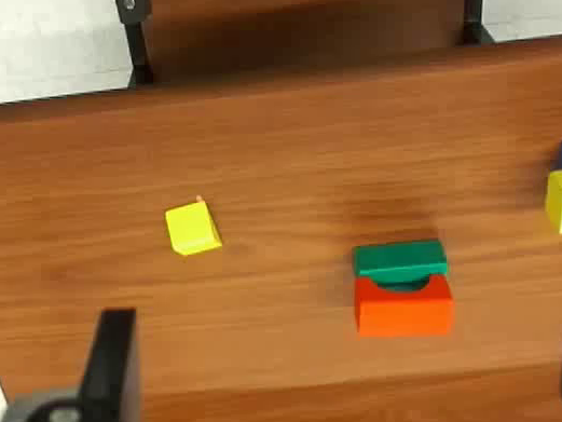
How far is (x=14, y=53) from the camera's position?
4.287 feet

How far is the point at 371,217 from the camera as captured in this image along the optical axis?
0.553 m

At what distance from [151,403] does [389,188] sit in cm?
27.3

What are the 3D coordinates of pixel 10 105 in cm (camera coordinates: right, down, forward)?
(-18.5, -7.2, 53.1)

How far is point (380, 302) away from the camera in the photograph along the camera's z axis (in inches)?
21.56

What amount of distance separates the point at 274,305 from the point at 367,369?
0.336 ft

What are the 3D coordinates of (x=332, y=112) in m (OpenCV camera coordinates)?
(0.032, -0.062, 0.512)

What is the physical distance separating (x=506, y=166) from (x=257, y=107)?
17.1 centimetres

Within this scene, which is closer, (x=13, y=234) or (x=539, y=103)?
(x=539, y=103)

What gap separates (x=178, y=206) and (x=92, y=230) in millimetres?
65

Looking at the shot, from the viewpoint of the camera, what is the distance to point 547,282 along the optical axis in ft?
1.934

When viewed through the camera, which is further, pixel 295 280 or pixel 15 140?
pixel 295 280

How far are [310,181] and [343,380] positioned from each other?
191 mm

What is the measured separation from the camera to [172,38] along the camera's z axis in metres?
1.163

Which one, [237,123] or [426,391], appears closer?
[237,123]

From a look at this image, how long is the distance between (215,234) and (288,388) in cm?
16.9

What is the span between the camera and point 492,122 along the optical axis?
522 mm

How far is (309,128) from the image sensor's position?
517mm

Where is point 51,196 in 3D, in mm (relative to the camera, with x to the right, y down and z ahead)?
(-159, -10, 538)

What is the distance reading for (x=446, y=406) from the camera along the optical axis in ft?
2.171

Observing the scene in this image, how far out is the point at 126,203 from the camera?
54.1cm

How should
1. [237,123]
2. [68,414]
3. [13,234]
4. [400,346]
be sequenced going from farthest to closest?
[400,346]
[13,234]
[237,123]
[68,414]

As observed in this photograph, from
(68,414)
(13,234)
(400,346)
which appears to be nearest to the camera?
(68,414)
